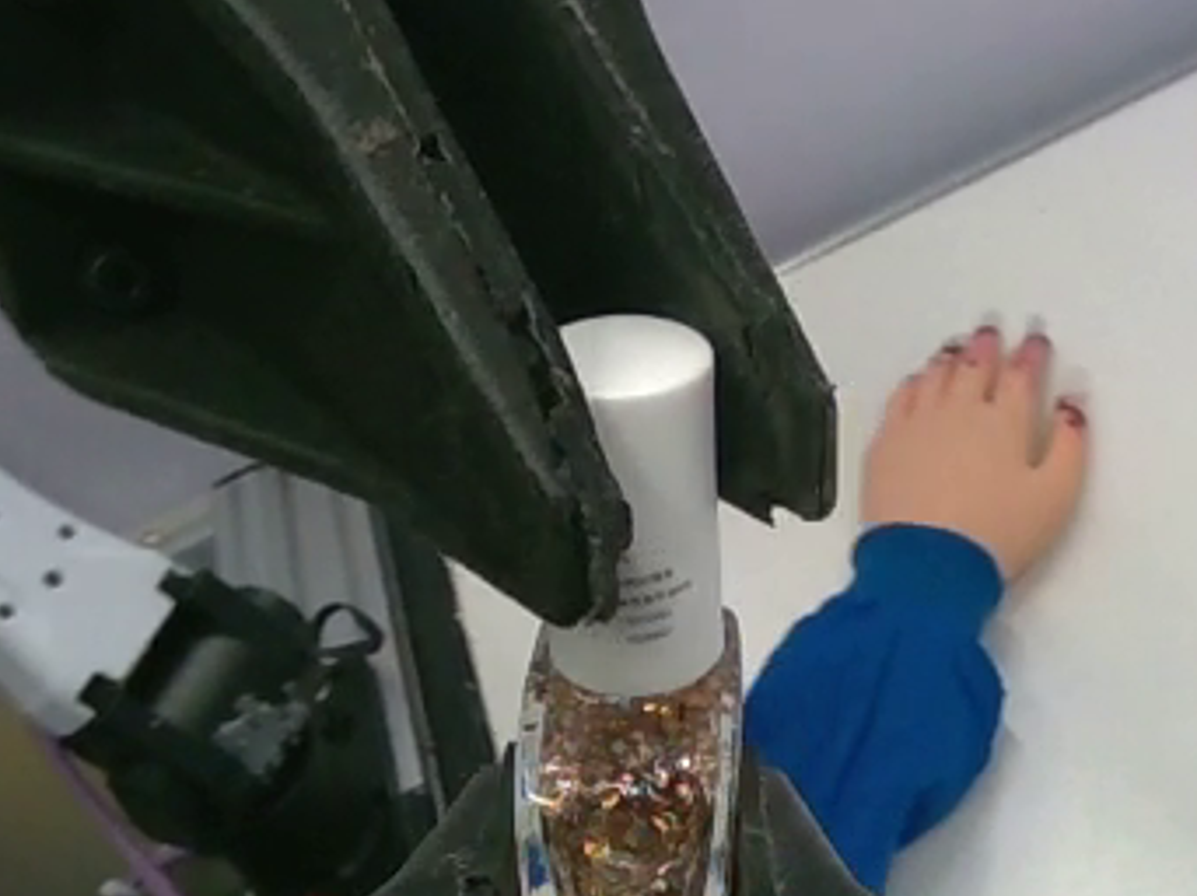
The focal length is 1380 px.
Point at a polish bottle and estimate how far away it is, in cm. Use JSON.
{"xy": [631, 834], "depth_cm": 12.2}
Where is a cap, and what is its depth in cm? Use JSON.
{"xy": [642, 488], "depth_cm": 11.0}
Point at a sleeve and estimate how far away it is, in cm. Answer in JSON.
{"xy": [883, 705], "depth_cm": 45.9}
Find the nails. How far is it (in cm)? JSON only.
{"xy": [988, 334], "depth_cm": 62.3}
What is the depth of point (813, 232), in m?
0.783
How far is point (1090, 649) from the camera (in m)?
0.521
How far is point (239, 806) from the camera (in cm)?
49.7
